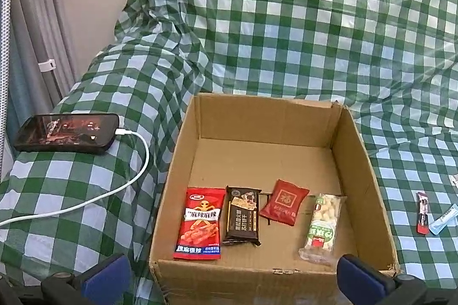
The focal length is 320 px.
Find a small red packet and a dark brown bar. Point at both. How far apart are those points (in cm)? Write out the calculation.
Small red packet: at (284, 201), depth ≈ 49.4 cm
Dark brown bar: at (243, 215), depth ≈ 46.5 cm
Offset in the image plane ≈ 6.8 cm
Depth offset = 49.4 - 46.5 = 2.9 cm
Distance = √(offset in the image plane² + depth offset²) = √(6.8² + 2.9²) = 7.4 cm
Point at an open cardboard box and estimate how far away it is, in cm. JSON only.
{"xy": [373, 189], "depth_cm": 40.5}
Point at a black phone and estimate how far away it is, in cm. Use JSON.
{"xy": [68, 127], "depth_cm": 40.8}
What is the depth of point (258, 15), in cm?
68.3
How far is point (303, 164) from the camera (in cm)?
57.2
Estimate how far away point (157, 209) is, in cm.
51.9
